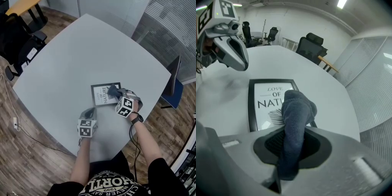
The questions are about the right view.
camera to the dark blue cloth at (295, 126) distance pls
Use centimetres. 7.9
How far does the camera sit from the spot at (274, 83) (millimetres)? 183
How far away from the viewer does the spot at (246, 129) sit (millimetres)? 92
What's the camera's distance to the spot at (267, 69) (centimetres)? 21.8
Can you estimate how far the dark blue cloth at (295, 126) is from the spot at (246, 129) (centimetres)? 10.4
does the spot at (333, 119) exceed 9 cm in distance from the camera Yes
